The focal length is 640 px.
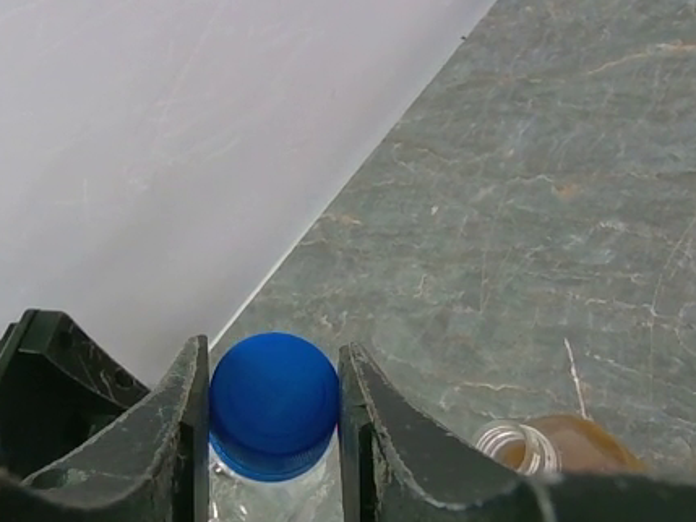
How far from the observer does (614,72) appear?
1.864 ft

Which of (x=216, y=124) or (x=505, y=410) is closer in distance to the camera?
(x=505, y=410)

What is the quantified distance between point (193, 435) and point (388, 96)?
74.0 centimetres

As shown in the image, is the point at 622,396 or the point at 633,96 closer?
the point at 622,396

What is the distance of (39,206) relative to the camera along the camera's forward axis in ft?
2.106

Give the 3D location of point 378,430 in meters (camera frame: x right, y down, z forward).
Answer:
(0.004, 0.026, 0.096)

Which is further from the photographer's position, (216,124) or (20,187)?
(216,124)

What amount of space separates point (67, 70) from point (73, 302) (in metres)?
0.254

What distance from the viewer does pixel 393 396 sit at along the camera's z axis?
0.359 ft

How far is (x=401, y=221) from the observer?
2.079 ft

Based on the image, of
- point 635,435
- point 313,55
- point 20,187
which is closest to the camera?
point 635,435

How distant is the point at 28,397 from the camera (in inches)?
9.34

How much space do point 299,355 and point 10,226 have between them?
0.605m

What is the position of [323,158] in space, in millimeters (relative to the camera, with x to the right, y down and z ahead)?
(-32, -127, 792)

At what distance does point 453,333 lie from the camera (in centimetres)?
51.8

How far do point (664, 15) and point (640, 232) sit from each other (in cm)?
22.3

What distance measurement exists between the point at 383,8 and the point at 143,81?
0.975 feet

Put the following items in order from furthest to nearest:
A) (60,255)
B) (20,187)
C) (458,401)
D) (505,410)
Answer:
1. (60,255)
2. (20,187)
3. (458,401)
4. (505,410)

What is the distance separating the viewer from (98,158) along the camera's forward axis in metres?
0.656

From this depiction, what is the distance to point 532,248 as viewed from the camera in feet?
1.697

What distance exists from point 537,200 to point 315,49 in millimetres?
335

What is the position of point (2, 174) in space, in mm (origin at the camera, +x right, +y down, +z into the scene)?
(-349, -88, 613)

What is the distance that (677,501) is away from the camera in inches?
1.38
